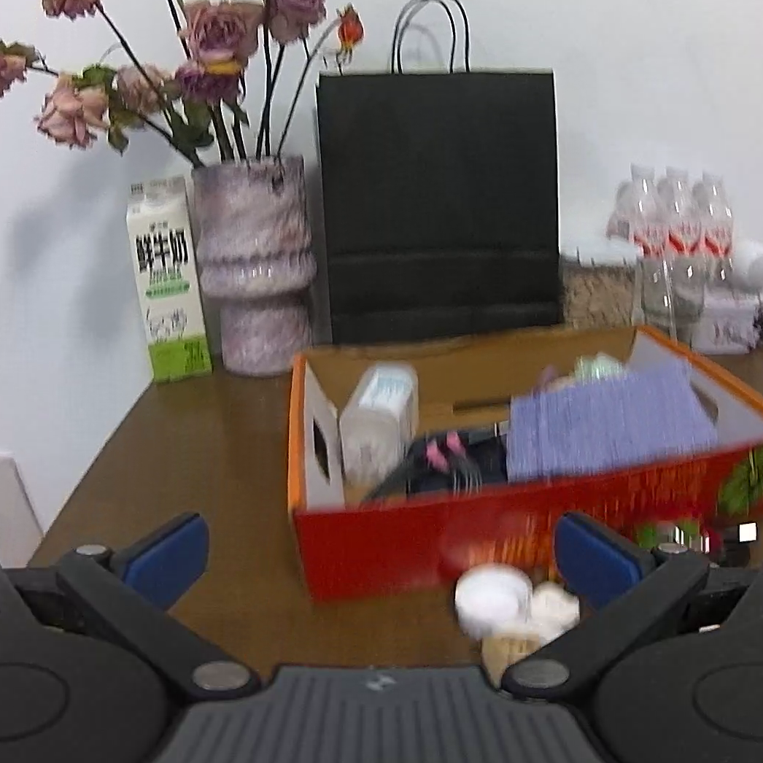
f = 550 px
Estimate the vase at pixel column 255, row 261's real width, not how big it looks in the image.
12.8 cm
